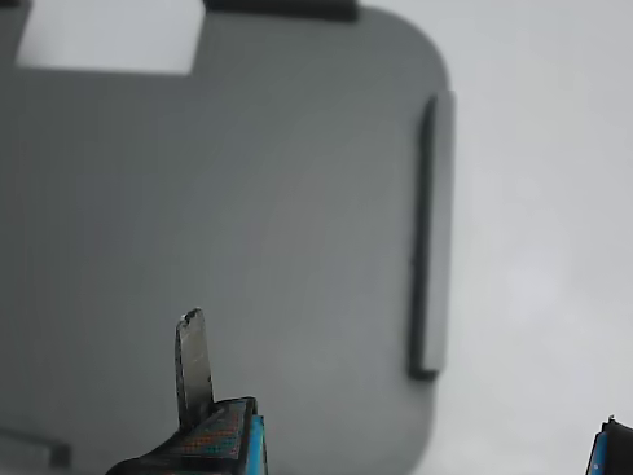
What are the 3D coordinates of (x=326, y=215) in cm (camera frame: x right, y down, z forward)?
(0.3, -0.7, 27.0)

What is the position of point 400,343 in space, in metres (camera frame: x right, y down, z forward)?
(0.024, 0.030, 0.255)

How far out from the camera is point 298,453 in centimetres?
24.8

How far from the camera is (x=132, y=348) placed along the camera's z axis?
26.3 centimetres

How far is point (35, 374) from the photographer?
261 millimetres

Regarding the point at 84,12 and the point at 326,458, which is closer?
the point at 326,458

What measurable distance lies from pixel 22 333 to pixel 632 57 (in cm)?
25.9

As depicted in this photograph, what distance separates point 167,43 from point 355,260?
14.2 cm

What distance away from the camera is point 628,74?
342 mm

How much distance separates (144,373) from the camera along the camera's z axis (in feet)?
0.855

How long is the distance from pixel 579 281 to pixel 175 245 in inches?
5.74

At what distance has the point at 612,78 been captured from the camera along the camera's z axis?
1.120 feet

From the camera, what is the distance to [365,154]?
0.900ft

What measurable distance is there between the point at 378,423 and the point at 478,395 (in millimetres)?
67

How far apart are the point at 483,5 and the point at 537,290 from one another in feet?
0.401

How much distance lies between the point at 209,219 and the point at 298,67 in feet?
0.189

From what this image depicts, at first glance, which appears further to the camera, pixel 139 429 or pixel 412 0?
pixel 412 0

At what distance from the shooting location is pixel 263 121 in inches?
11.12

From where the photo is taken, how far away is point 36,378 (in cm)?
26.0

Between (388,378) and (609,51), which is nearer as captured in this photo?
(388,378)

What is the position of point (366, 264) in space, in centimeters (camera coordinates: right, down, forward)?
(1.5, 0.8, 26.4)
